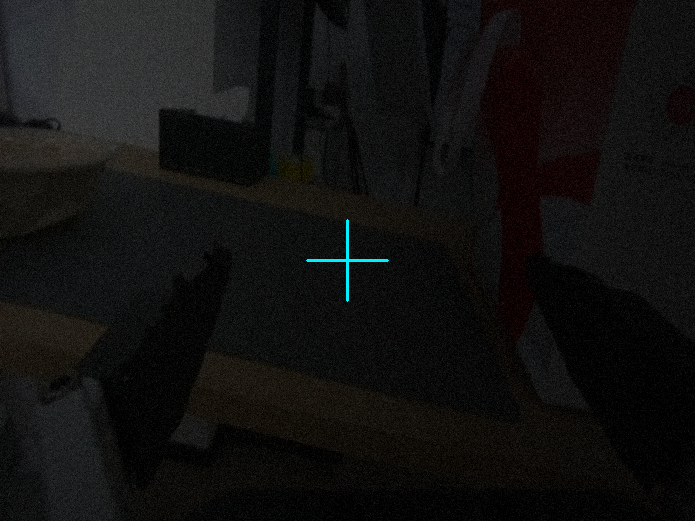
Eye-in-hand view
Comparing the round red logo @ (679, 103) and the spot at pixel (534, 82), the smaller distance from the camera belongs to the round red logo @ (679, 103).
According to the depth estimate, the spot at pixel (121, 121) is 88 centimetres from the camera.
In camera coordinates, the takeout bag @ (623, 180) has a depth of 26 centimetres.
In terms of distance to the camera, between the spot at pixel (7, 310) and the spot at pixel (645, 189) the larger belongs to the spot at pixel (7, 310).
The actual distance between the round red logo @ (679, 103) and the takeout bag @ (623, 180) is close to 5 centimetres.
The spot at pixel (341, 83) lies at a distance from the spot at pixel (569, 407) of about 280 centimetres.
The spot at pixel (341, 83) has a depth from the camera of 285 centimetres.
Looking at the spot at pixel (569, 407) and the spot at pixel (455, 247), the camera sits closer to the spot at pixel (569, 407).
